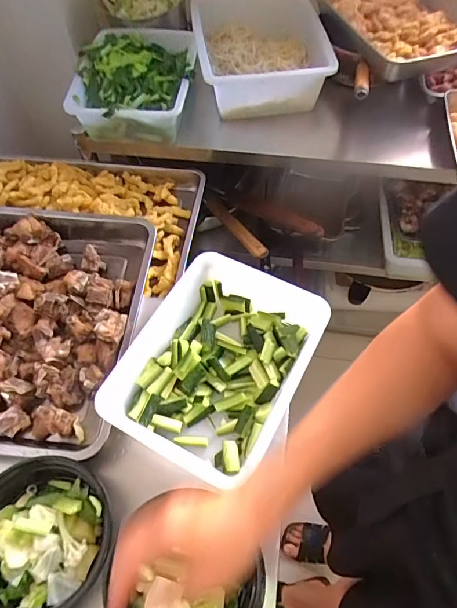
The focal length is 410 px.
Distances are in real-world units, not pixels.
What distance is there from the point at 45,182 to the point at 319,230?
0.601m

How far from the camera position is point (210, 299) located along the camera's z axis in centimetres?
64.1

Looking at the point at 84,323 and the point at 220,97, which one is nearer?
the point at 84,323

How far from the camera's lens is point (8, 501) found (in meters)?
0.498

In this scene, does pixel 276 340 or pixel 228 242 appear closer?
pixel 276 340

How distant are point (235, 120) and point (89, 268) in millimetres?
491

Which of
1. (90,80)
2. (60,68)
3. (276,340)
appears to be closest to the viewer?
(276,340)

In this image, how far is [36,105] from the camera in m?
1.176

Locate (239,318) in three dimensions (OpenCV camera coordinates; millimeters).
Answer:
(17, 22, 621)

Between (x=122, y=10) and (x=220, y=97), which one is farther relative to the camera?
(x=122, y=10)

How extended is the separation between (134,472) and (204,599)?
174 mm

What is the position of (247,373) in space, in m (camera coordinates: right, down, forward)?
(0.026, 0.097, 0.574)

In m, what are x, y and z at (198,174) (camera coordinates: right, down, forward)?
(-0.067, -0.290, 0.913)

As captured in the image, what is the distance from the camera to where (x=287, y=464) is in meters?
0.337

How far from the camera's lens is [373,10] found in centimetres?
94.8

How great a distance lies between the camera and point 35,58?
1.074m

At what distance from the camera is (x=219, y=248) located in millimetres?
1157

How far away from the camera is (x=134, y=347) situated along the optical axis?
21.77 inches

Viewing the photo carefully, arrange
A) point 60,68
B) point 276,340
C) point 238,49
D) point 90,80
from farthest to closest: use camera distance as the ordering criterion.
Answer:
point 60,68 > point 238,49 > point 90,80 > point 276,340

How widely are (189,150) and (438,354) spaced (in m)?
0.727

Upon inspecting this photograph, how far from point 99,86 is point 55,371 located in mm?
627

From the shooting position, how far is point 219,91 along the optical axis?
850 mm

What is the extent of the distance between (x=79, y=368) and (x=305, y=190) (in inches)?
31.00
